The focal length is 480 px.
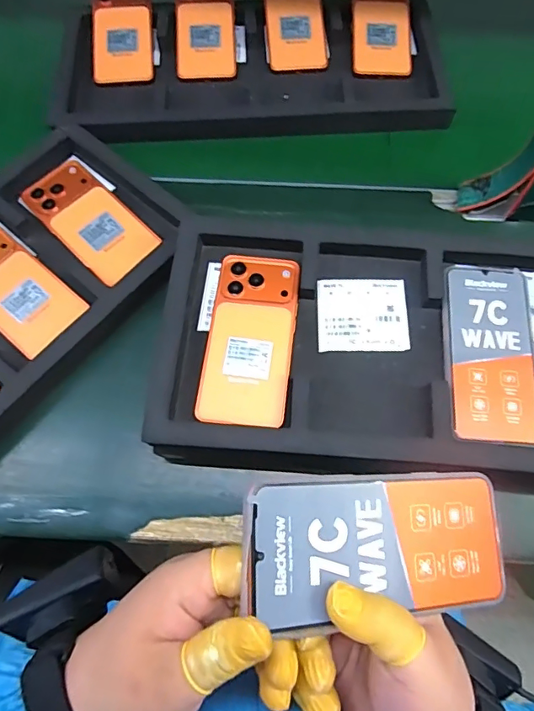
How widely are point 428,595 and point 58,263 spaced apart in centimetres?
45.4

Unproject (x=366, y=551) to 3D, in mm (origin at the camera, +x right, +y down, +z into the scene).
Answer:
(57, 112, 273)

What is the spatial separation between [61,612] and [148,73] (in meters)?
0.619

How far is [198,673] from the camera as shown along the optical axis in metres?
0.238

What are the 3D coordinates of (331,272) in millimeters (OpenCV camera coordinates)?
(63, -81, 462)

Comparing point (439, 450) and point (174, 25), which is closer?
point (439, 450)

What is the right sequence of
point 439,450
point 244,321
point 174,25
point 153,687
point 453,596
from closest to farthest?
point 153,687
point 453,596
point 439,450
point 244,321
point 174,25

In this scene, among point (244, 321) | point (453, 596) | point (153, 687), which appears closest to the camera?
point (153, 687)

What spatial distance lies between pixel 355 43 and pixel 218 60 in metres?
0.180

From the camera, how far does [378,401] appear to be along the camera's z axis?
1.321 feet

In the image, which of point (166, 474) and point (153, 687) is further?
point (166, 474)

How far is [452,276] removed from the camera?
1.447 ft

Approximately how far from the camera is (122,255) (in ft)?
1.646

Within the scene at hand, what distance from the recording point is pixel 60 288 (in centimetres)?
49.0

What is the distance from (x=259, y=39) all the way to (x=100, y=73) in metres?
0.215

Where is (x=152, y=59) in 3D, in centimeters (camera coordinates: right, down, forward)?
(-15.0, -39.1, 62.7)

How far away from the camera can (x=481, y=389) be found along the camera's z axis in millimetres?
406

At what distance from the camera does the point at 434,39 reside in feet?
2.021

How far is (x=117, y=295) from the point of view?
18.88 inches

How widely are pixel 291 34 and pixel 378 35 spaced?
0.376ft

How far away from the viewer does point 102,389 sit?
1.566 ft

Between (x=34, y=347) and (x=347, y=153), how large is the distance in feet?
1.406

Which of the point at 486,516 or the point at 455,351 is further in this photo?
the point at 455,351
